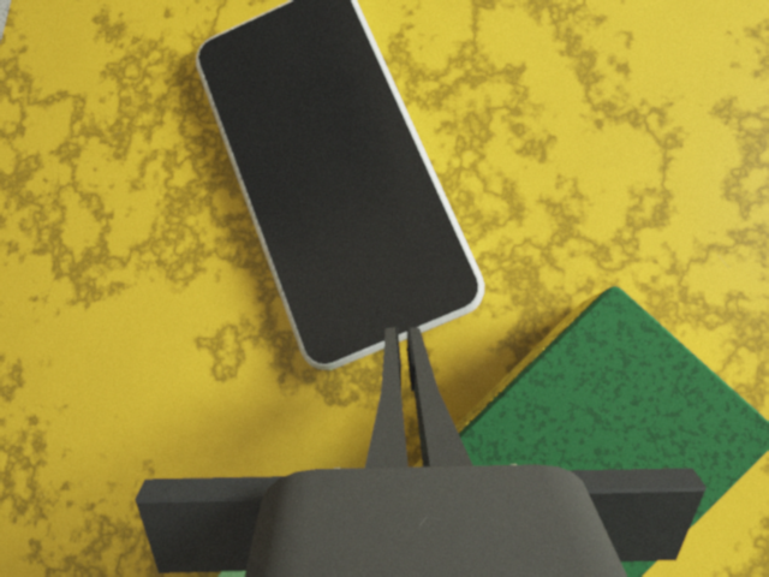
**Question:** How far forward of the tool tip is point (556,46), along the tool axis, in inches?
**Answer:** 3.0in

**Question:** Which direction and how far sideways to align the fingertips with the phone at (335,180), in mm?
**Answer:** left by 23mm

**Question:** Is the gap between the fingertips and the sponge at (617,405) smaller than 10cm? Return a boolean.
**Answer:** true

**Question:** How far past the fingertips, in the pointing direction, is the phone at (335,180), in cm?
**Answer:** 5.0cm

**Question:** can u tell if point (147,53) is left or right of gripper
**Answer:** left

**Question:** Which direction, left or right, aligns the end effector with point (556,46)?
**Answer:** right

